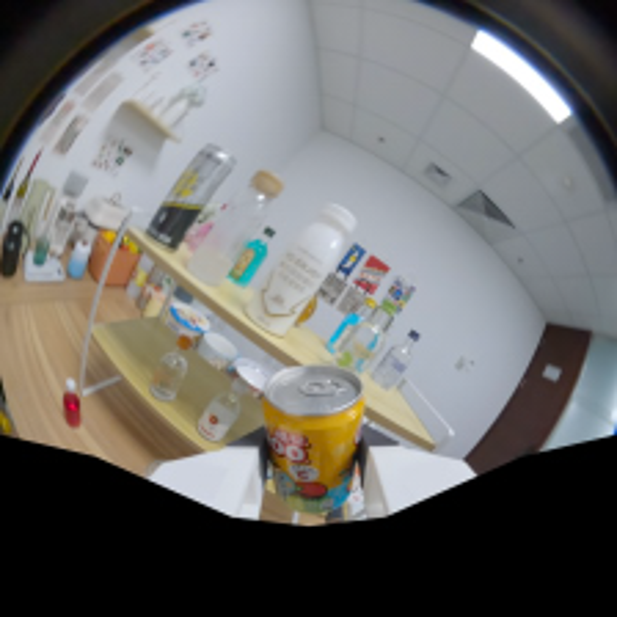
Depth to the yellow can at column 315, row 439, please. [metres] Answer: Its depth is about 0.088 m.
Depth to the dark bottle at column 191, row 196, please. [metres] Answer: Its depth is about 0.240 m.
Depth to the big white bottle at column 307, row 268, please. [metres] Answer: Its depth is about 0.230 m.
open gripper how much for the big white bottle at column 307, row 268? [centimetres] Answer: I'd say 4.4 cm.
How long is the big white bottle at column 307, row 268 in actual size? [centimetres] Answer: 14.3 cm.
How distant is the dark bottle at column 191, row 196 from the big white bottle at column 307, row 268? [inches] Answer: I'd say 6.6 in.
